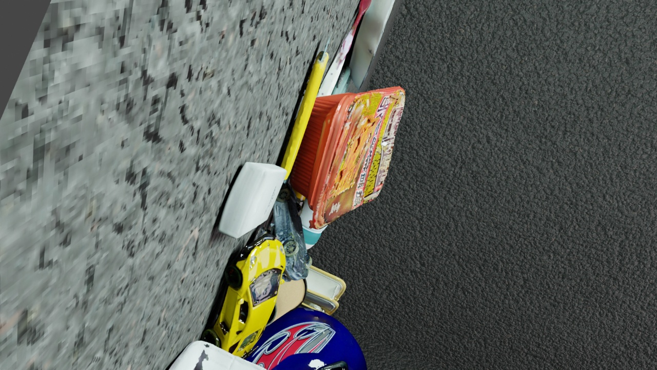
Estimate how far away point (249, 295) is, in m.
0.471
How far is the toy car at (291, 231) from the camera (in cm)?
55.7
